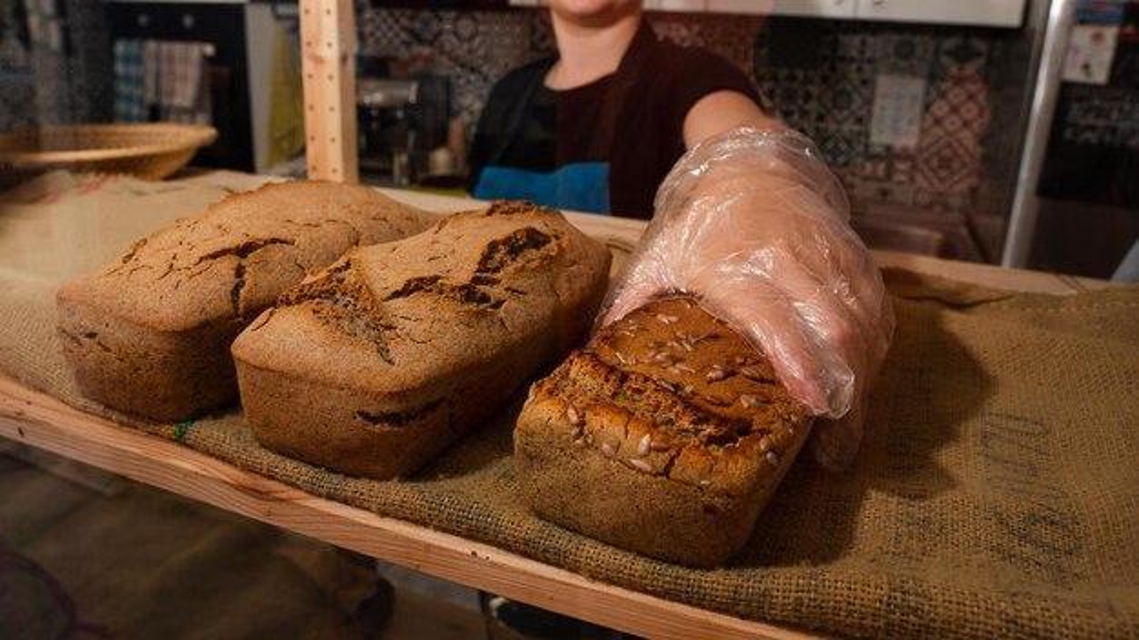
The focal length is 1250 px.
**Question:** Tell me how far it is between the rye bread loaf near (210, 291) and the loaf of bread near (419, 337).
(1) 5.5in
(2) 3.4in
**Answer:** (1) 5.5in

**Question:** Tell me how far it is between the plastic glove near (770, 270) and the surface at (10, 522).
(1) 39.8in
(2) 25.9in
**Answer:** (2) 25.9in

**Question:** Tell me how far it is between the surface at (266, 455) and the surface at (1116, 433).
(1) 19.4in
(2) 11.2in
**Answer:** (1) 19.4in

